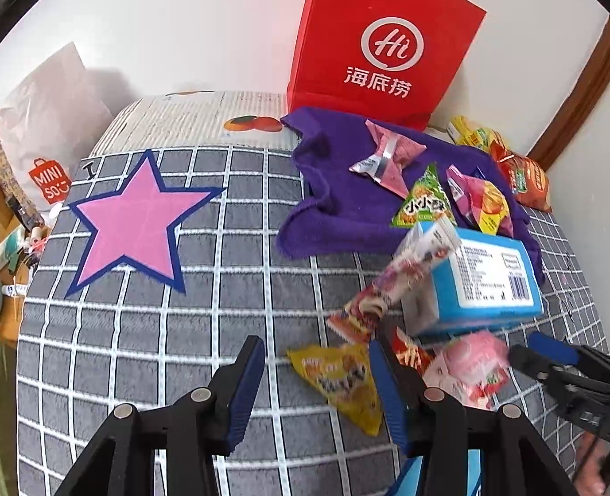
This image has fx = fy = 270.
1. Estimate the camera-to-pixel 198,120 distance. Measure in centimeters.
34.7
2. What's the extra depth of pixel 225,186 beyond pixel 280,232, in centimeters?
4.1
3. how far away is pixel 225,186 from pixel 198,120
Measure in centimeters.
15.8
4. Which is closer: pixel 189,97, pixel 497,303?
pixel 497,303
